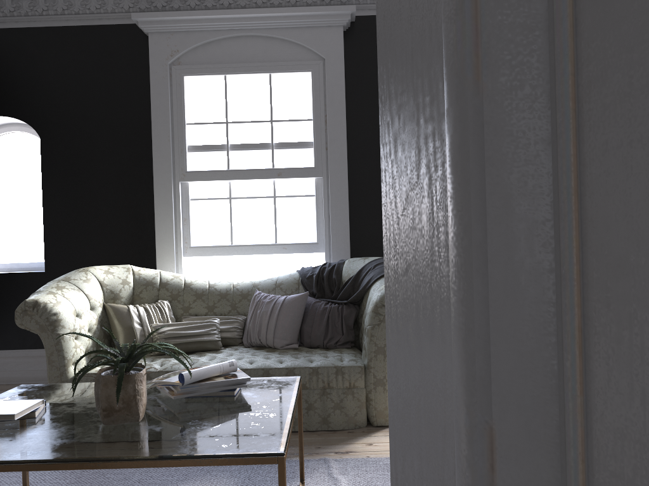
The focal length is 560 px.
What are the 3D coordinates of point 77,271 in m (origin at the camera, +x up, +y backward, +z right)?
(-0.14, -4.44, -1.96)

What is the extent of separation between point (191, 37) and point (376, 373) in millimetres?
3605

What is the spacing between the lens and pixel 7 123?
576 cm

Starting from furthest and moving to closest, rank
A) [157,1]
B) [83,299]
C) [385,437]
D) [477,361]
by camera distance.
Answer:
1. [157,1]
2. [83,299]
3. [385,437]
4. [477,361]

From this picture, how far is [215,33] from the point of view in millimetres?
5303

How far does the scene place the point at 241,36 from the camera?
5.35 meters

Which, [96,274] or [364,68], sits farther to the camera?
[364,68]

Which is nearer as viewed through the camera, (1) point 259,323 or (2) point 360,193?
(1) point 259,323

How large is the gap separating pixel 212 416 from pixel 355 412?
1738mm

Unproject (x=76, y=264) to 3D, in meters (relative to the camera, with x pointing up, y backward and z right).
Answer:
(-0.10, -5.47, -2.42)

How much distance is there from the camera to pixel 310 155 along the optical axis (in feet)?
17.6

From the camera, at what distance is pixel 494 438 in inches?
7.6

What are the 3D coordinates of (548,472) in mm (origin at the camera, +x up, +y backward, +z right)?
(-73, -187, 75)

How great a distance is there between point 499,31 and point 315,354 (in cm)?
406

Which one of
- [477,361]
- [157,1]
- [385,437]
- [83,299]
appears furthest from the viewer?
[157,1]

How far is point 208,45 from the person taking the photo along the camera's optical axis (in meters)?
5.35

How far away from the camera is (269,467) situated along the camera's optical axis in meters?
3.13

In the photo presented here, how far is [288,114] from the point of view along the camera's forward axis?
5.36 meters

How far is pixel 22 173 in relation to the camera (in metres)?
5.81

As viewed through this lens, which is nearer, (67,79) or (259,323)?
(259,323)

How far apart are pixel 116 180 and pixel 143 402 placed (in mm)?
3745

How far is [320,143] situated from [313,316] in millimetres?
1793

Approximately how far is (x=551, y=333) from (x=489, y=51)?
0.32 ft
